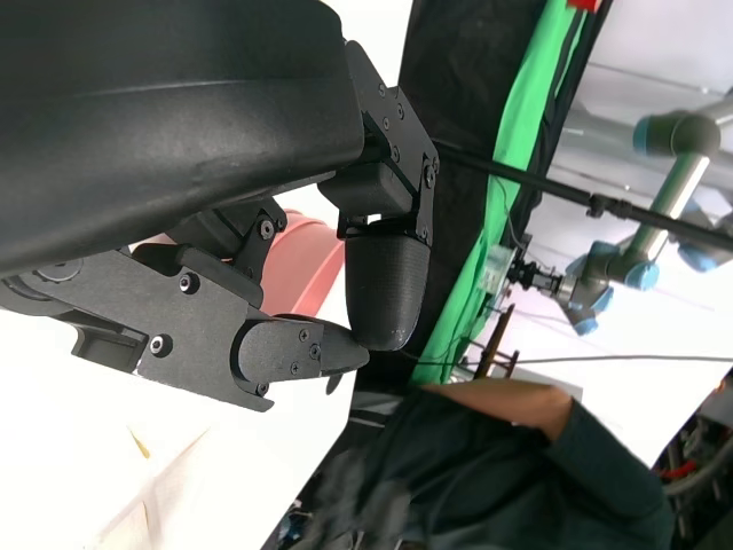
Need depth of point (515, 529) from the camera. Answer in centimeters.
83.1 centimeters
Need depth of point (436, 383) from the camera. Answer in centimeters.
108.6 centimeters
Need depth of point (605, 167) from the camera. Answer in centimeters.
175.5 centimeters
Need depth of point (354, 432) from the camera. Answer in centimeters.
94.2 centimeters
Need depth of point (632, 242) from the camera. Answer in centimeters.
115.9 centimeters
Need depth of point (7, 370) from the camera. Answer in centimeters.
21.4 centimeters
